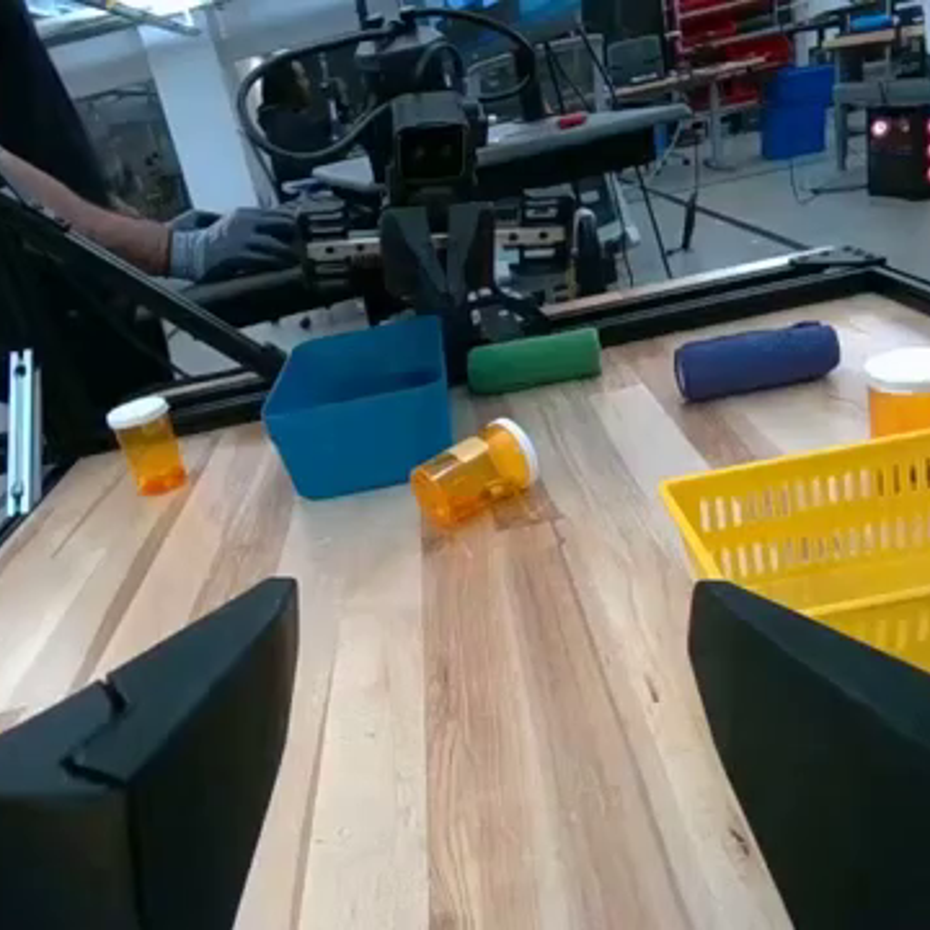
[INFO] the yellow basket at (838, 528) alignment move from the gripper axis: 18 cm to the right; 10 cm down
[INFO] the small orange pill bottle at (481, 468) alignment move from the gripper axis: 3 cm to the right; 12 cm down
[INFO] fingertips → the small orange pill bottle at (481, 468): 41 cm
